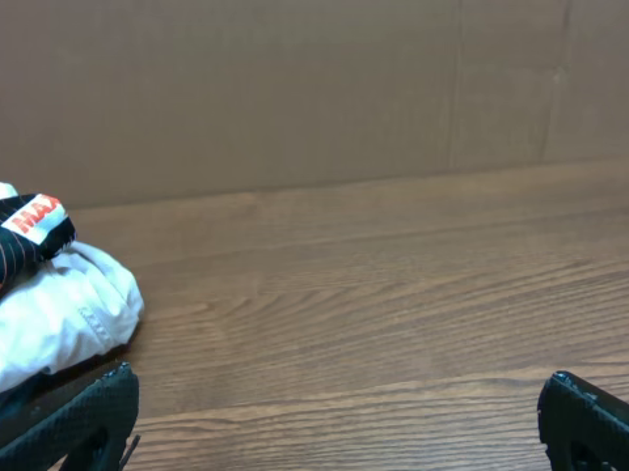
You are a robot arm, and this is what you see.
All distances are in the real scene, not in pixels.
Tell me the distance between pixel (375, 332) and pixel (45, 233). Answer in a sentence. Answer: As the crow flies, pixel (375, 332) to pixel (45, 233) is 254 mm.
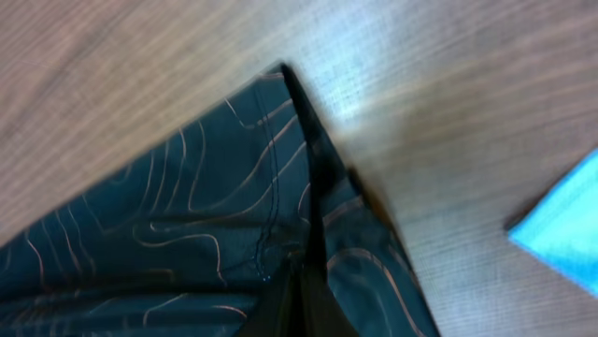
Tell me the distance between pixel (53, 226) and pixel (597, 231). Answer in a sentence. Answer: As the crow flies, pixel (53, 226) to pixel (597, 231) is 373 mm.
